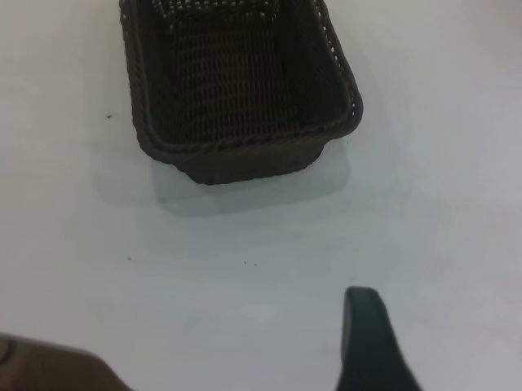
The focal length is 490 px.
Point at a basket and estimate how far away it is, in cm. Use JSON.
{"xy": [243, 87], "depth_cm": 56.9}
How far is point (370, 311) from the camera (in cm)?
11.0
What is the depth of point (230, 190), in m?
0.507
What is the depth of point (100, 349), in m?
0.422
